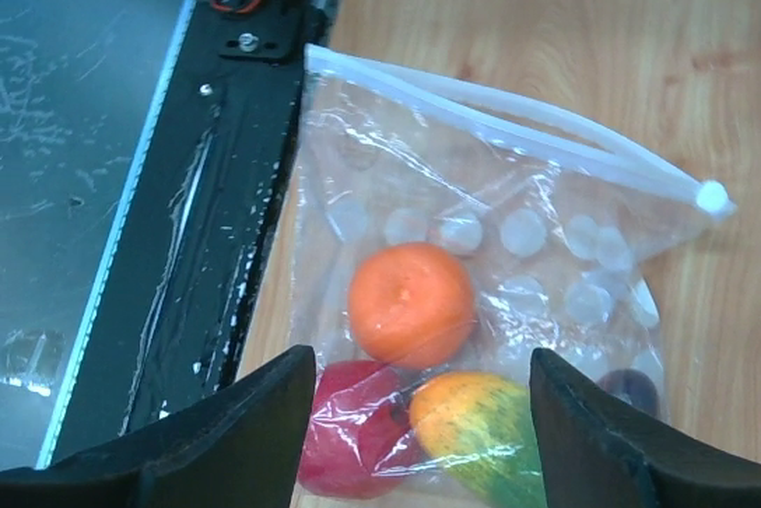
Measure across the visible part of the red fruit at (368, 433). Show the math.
True size ≈ 7.2 cm
Edge pixels: (354, 497), (384, 364)
Size in the image = √((384 - 354)² + (497 - 364)²) = 136 px
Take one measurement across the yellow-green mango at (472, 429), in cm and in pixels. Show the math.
True size ≈ 6.8 cm
Edge pixels: (464, 373), (484, 502)
Size in the image = √((484 - 464)² + (502 - 373)²) = 131 px
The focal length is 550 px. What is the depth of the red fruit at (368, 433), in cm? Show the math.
Distance = focal length · true size / size in the image = 550 · 7.2 / 136 = 29.1 cm
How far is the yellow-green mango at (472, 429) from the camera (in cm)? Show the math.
Distance = focal length · true size / size in the image = 550 · 6.8 / 131 = 28.5 cm
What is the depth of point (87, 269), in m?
0.42
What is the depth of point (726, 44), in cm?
36.0
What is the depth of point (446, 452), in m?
0.29
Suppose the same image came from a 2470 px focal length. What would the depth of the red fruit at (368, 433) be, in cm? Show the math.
Distance = focal length · true size / size in the image = 2470 · 7.2 / 136 = 130.8 cm
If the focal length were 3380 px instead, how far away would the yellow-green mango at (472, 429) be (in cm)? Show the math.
Distance = focal length · true size / size in the image = 3380 · 6.8 / 131 = 175.5 cm
